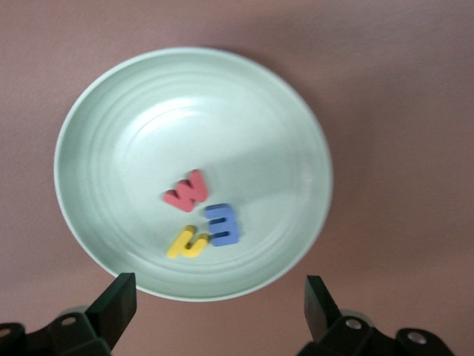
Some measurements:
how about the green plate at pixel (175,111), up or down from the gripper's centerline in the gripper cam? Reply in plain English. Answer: Up from the camera's view.
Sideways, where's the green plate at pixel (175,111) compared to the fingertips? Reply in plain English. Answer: For the green plate at pixel (175,111): 3.7cm left.
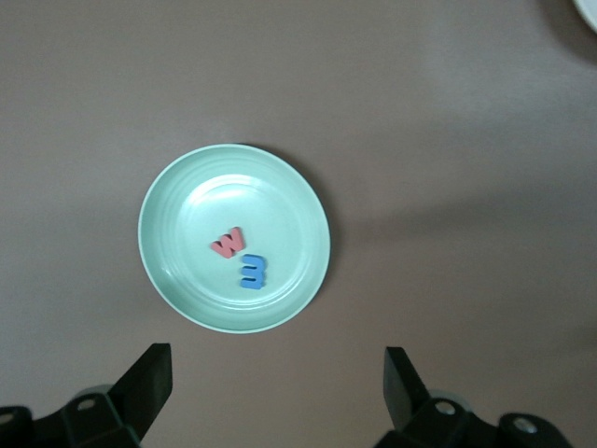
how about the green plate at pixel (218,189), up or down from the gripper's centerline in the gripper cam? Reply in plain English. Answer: Up from the camera's view.
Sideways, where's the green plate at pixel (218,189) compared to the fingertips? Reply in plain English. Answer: For the green plate at pixel (218,189): 7.7cm left.
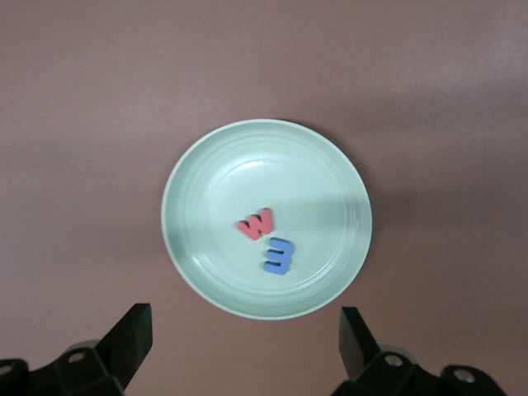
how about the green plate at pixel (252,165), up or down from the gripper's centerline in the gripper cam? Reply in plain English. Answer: Up from the camera's view.
